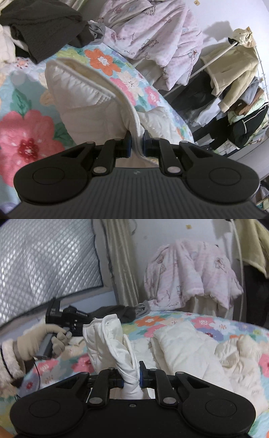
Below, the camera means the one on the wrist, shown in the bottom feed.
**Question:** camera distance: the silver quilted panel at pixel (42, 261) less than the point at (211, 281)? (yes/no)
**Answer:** No

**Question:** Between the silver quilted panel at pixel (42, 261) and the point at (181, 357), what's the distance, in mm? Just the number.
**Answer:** 1431

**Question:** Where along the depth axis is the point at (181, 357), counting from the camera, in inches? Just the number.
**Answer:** 10

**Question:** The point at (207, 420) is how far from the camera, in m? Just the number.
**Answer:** 0.04

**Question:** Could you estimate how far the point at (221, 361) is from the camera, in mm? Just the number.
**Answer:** 302

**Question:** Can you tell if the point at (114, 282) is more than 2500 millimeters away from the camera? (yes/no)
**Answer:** No

